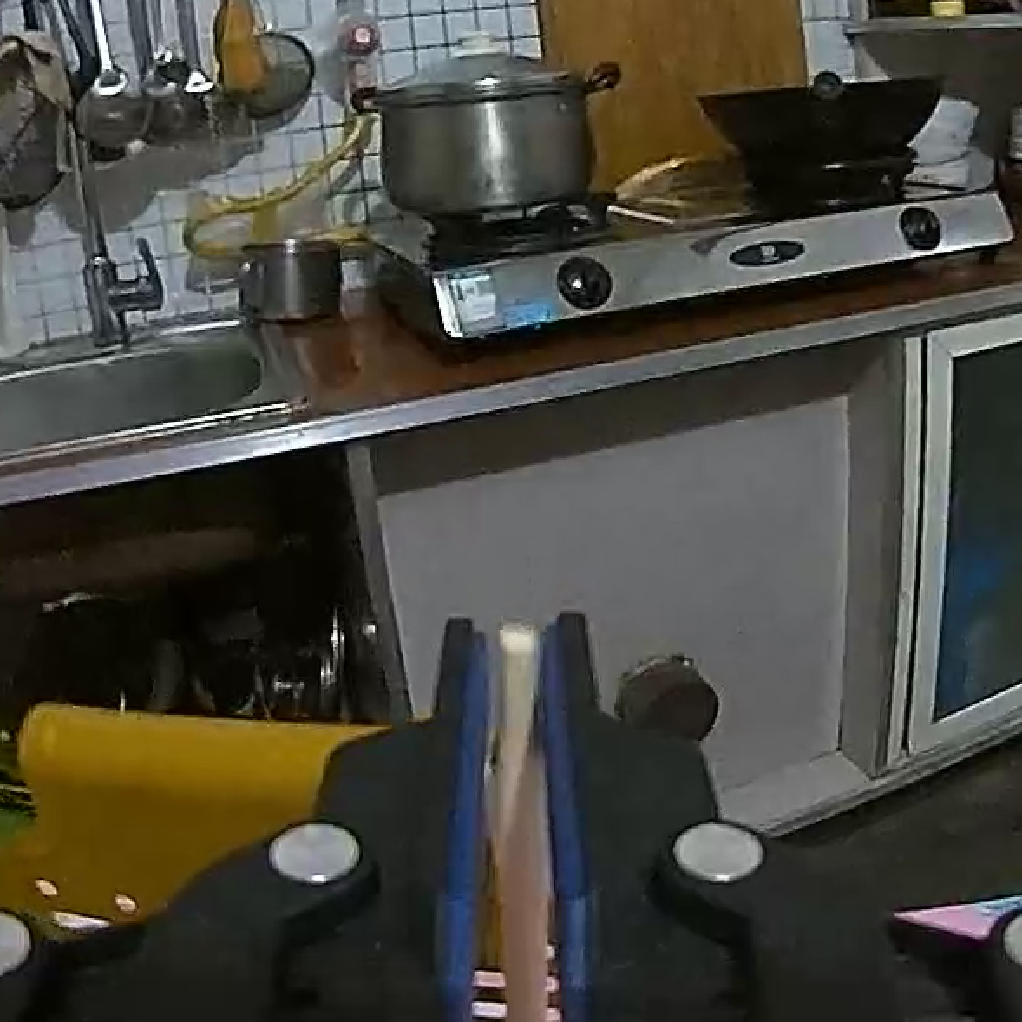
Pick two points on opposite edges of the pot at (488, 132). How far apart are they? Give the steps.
Real size ≈ 25.0 cm
Opposite edges: (375, 108), (594, 157)
Size in the image = √((594 - 375)² + (157 - 108)²) = 224 px
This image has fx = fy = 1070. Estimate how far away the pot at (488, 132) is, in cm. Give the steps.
Distance = focal length · real size / size in the image = 1070 · 25.0 / 224 = 119.4 cm
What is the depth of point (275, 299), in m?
1.334
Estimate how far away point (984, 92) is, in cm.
165.6
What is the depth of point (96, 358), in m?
1.241
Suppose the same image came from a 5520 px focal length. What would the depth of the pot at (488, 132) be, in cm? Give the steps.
Distance = focal length · real size / size in the image = 5520 · 25.0 / 224 = 616.1 cm
